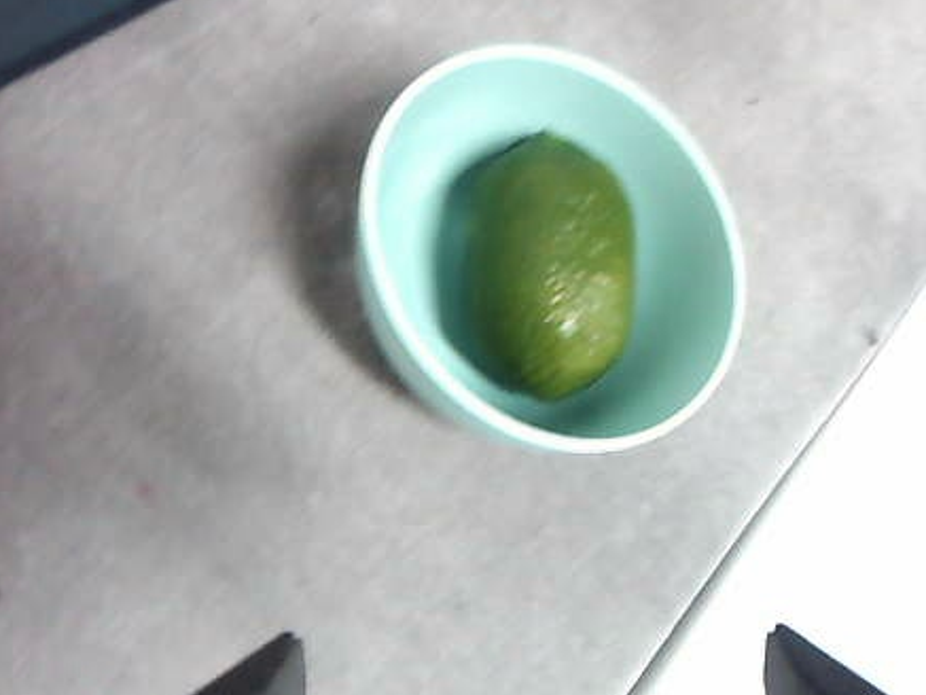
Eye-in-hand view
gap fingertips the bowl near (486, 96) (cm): 21.6
